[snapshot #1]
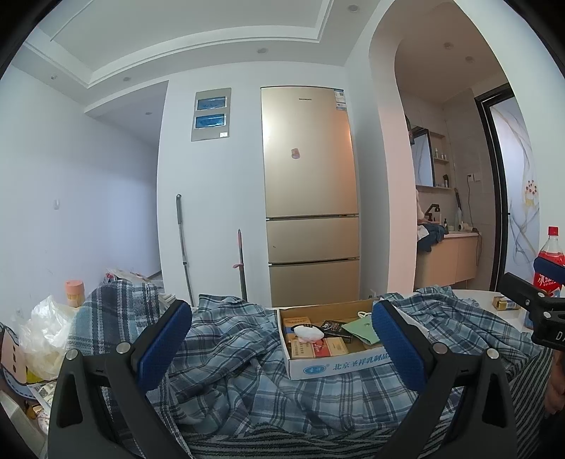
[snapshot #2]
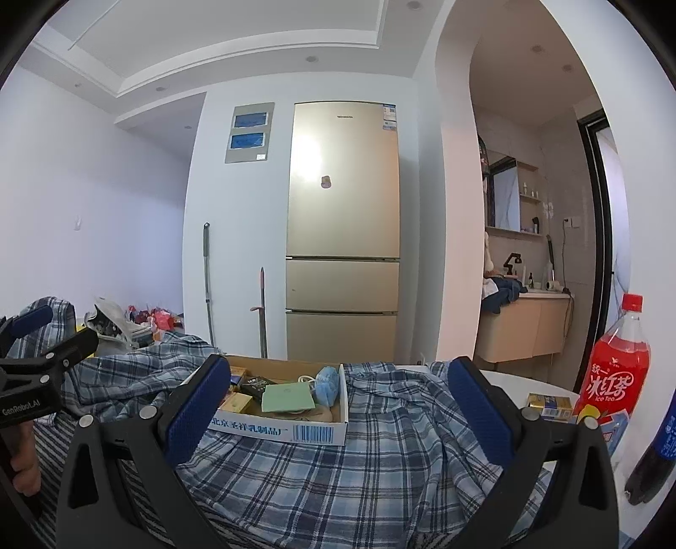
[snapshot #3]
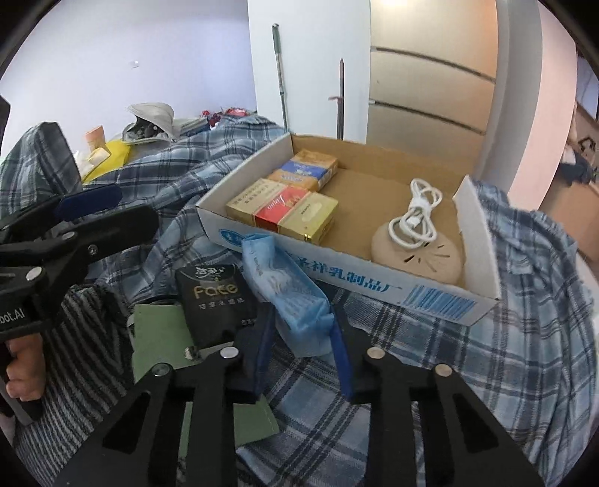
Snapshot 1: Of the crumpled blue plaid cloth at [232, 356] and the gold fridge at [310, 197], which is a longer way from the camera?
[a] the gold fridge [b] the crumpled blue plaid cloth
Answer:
a
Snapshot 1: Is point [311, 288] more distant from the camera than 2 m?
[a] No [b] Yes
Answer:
a
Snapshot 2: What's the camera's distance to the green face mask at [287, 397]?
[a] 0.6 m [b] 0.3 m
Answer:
b
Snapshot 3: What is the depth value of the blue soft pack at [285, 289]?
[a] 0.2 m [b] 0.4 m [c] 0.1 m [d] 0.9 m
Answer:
c
